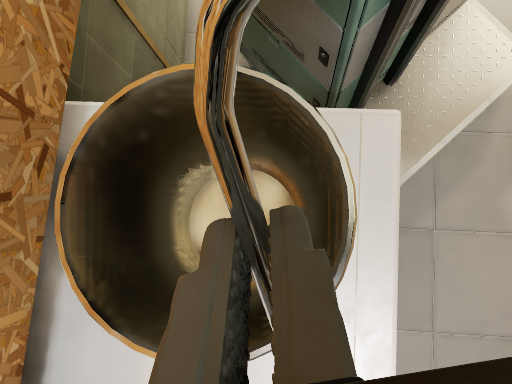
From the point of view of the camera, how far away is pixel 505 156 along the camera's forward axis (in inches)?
56.40

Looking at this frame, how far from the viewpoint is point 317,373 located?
8.1cm

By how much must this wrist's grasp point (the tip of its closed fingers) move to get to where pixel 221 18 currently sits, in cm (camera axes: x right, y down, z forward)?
(-0.8, -5.0, -5.6)

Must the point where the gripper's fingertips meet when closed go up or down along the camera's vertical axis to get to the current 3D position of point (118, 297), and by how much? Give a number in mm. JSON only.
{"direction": "down", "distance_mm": 68}

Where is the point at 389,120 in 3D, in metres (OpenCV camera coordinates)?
(0.173, -0.092, 0.612)

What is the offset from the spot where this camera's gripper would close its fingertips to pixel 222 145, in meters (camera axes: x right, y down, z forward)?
(-0.010, -0.027, -0.033)

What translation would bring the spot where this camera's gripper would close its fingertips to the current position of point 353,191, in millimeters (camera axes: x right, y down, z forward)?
(67, -15, 179)

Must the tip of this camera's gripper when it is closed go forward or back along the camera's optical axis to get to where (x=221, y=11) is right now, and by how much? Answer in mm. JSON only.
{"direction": "back", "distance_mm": 57}

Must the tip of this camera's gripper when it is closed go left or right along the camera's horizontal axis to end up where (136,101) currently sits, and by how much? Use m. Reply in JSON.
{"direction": "left", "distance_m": 0.094}

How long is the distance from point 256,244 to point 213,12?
0.07 m

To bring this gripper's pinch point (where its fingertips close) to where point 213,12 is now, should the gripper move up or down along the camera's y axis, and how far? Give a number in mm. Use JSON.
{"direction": "up", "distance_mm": 52}

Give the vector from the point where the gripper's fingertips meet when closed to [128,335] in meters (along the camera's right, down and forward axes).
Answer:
(-0.092, 0.087, 0.185)

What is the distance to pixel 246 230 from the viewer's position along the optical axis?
0.14 m

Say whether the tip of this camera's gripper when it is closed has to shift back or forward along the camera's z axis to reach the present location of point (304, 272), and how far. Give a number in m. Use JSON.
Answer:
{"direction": "back", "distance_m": 0.042}

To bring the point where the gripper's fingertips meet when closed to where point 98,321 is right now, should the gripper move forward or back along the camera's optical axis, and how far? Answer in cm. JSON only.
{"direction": "forward", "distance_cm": 18.5}

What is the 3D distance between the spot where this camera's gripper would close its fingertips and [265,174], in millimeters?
465

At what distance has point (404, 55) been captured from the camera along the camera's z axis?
1097mm

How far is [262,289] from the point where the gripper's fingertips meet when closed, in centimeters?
1.9
